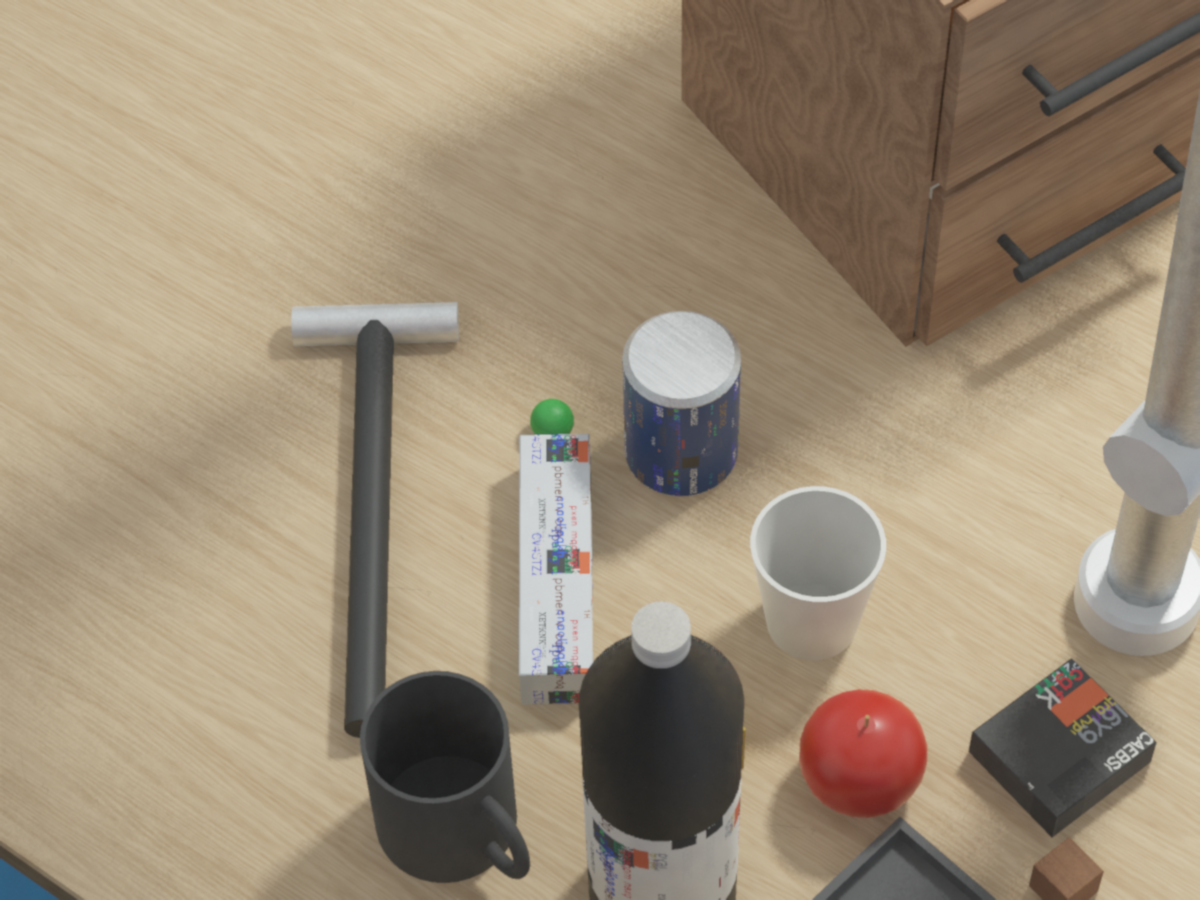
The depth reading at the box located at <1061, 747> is 177 centimeters.
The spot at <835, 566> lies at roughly 184 centimeters from the camera.
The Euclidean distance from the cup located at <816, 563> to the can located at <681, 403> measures 14 centimeters.
